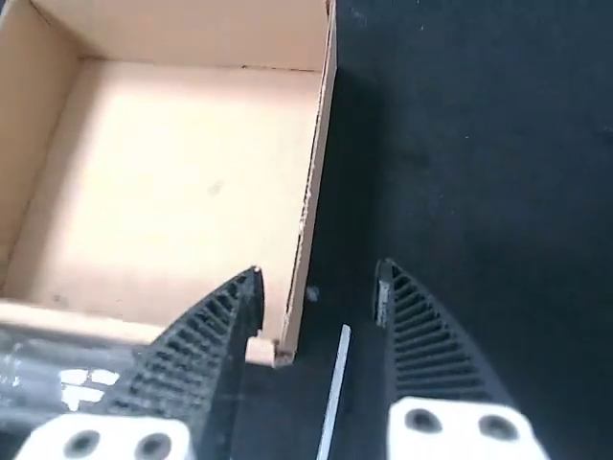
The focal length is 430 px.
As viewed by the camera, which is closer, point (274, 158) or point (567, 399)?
point (567, 399)

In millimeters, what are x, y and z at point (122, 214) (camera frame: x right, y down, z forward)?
(-101, -7, 246)

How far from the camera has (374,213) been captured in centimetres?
22.6

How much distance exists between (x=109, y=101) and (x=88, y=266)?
10.6cm

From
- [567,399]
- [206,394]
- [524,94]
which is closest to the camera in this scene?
[206,394]

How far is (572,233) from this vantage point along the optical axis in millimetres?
210

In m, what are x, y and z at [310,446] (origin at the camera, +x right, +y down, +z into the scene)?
(0.005, 0.098, 0.194)

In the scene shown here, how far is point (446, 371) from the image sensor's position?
0.091 metres

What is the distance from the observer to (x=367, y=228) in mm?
223

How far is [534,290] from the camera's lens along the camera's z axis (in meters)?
0.202

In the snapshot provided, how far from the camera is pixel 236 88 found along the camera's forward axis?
0.263 m

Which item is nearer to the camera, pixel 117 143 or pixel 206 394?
pixel 206 394

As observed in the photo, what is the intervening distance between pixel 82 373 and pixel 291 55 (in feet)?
0.655

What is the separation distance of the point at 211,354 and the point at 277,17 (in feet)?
0.623

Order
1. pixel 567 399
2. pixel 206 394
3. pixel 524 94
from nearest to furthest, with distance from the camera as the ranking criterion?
pixel 206 394
pixel 567 399
pixel 524 94

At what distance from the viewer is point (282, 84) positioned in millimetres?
260

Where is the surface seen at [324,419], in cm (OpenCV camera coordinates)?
(1.1, 8.7, 19.7)

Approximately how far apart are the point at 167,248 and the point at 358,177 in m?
0.111

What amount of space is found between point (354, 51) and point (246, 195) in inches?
4.33

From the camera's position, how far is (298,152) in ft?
0.802

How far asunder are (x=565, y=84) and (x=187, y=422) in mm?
257

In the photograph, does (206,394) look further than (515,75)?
No

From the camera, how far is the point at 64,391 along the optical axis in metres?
0.204
